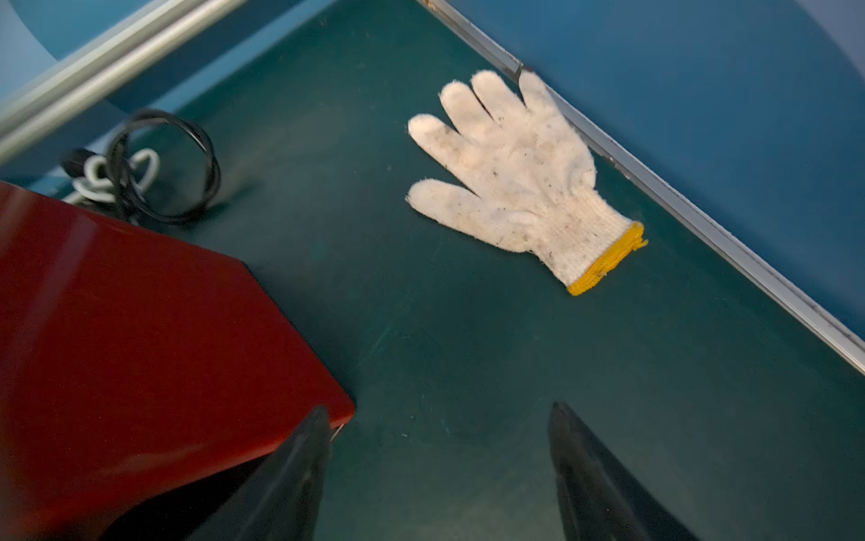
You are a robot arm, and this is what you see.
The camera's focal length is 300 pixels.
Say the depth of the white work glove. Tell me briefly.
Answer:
The depth of the white work glove is 27.0 cm.
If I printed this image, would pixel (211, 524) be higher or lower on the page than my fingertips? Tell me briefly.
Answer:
In the image, pixel (211, 524) appears lower than the fingertips.
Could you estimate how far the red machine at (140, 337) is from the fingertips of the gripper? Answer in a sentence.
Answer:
The separation between the fingertips and the red machine measures 14.3 cm.
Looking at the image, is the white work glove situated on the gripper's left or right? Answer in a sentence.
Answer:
To center on the white work glove, the arm must translate right.
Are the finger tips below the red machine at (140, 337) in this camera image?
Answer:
Yes.
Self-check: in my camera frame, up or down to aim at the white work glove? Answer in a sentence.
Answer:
In the camera picture, the vertical way to aim at the white work glove is up.
